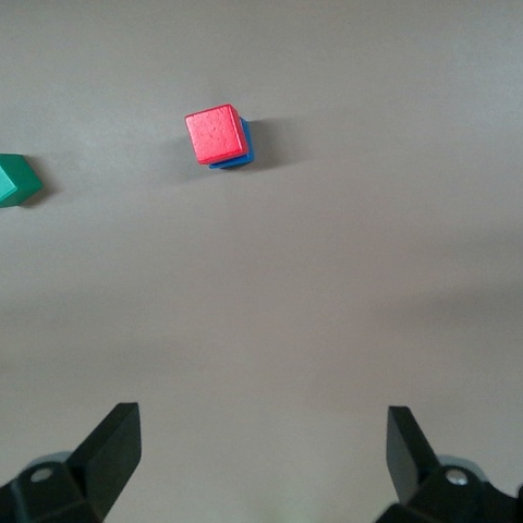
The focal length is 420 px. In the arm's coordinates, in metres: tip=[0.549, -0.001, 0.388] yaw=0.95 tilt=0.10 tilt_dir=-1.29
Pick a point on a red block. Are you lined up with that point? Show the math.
Red block: pixel (217, 131)
Spot straight below the gripper: (302, 251)
Error right in the image: about -0.084 m
Error up in the image: about 0.142 m
Image right, in the arm's axes = (cos(yaw), sin(yaw)) = (cos(0.95), sin(0.95)) = (0.582, 0.813)
Image up, in the arm's axes = (-sin(yaw), cos(yaw)) = (-0.813, 0.582)
Move = error right * image right + error up * image up = -0.084 * (0.582, 0.813) + 0.142 * (-0.813, 0.582) = (-0.164, 0.014) m
Goal = tip + move = (0.549, -0.001) + (-0.164, 0.014) = (0.385, 0.013) m
Length of the move = sqrt((-0.164)^2 + 0.014^2) = 0.165 m
Lined up (within 0.02 m)? 0.165 >= 0.02, so no
